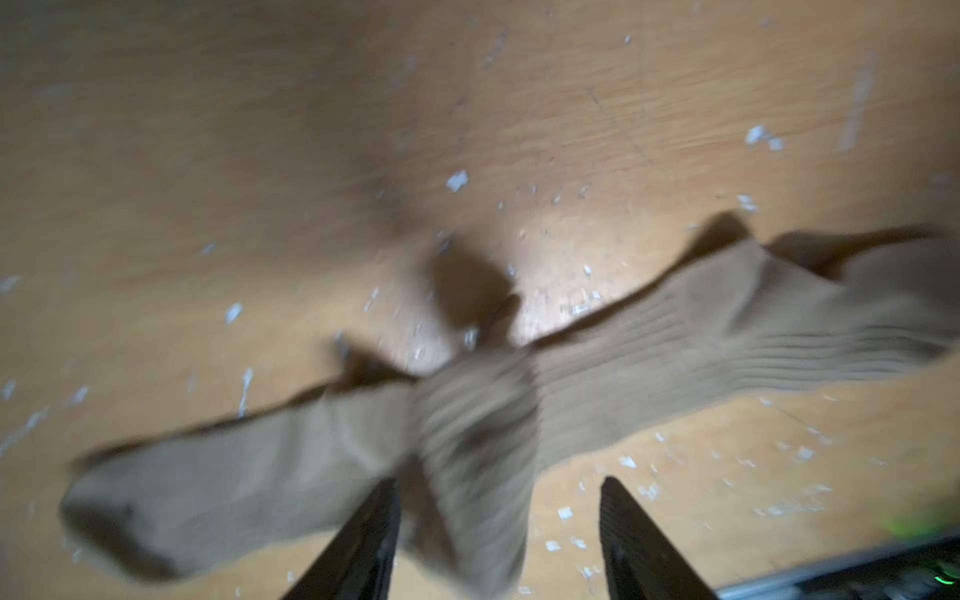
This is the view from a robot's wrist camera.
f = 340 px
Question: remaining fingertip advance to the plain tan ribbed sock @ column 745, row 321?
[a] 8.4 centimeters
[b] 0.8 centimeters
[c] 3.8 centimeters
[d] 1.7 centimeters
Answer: a

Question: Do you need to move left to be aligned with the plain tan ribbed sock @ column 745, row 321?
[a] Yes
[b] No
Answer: b

